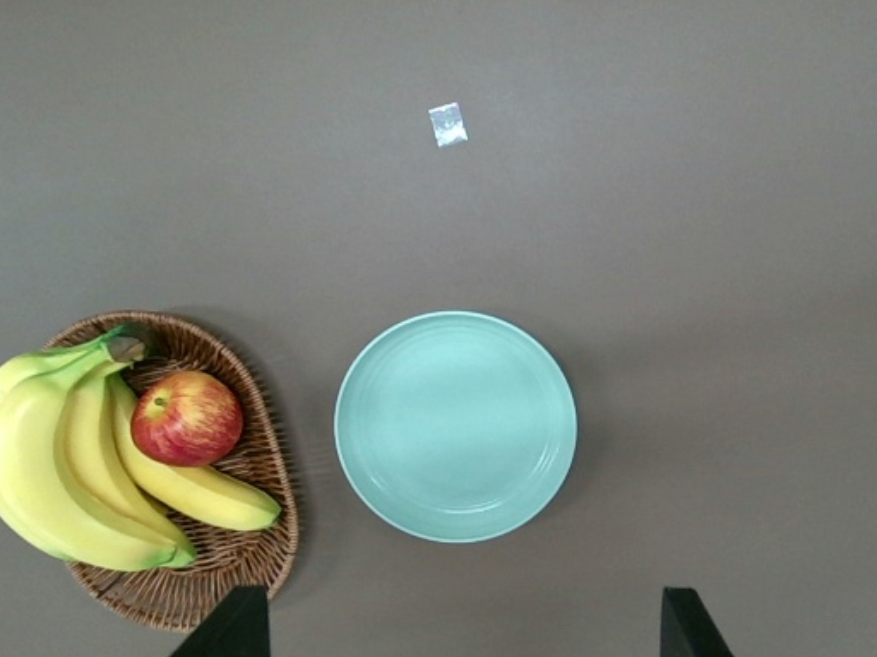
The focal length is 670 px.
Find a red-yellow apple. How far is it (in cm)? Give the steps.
Pixel: (189, 420)
Opposite edges: (137, 402), (238, 436)
Apparent size = sqrt((238 - 137)^2 + (436 - 402)^2) = 107 px
Actual size ≈ 7.7 cm
Depth = focal length * actual size / apparent size = 670 * 7.7 / 107 = 48.2 cm
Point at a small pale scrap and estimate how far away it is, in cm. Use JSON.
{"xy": [447, 122], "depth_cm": 52.0}
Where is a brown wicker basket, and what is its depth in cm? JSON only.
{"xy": [163, 599], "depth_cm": 56.8}
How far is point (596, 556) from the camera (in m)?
0.59
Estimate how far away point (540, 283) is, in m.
0.55
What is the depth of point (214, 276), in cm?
54.2
